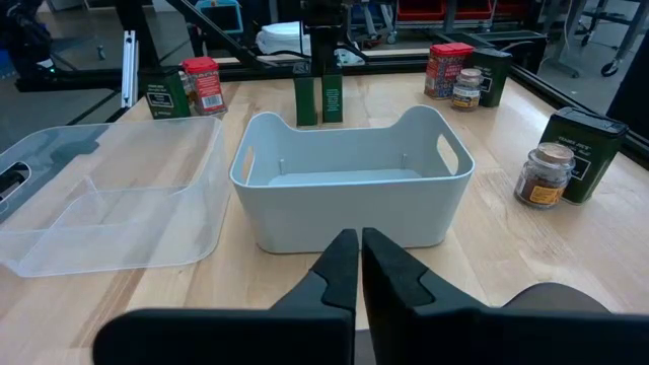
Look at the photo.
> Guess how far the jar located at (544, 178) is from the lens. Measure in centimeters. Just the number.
31.1
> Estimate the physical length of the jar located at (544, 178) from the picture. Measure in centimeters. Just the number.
6.5
